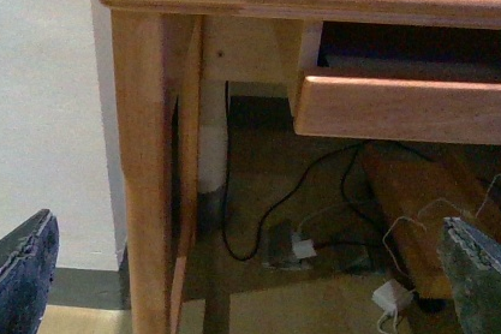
right shift needed to reach the desk leg at [147, 210]? (yes/no)

no

How far is the desk leg at [147, 210] from me, looking through this camera (centimeters)? Answer in a sentence.

That's 42.4 centimeters.

